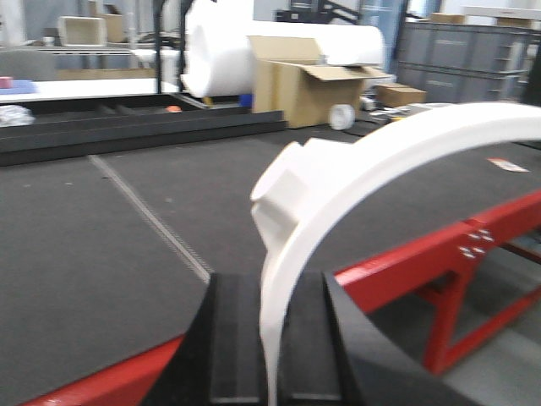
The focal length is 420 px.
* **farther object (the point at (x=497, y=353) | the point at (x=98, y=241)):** point at (x=497, y=353)
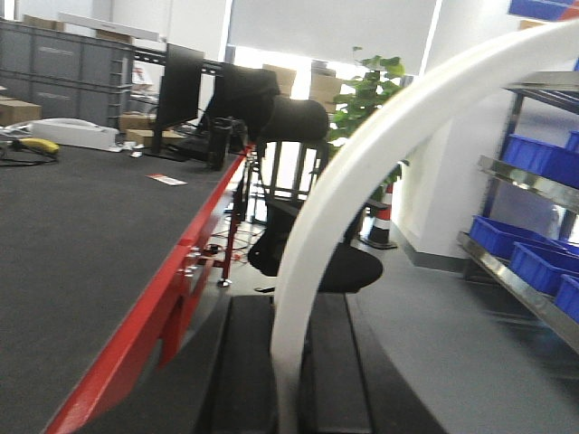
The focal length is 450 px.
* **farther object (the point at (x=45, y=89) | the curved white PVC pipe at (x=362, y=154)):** point at (x=45, y=89)
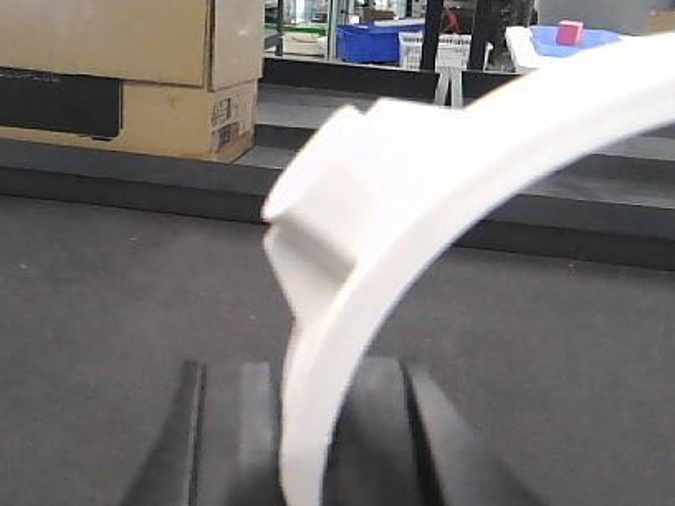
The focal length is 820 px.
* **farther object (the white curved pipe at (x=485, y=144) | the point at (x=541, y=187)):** point at (x=541, y=187)
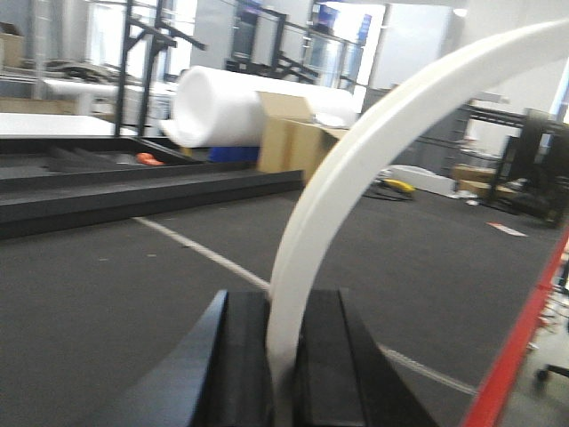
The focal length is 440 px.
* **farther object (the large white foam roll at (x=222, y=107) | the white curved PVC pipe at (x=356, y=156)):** large white foam roll
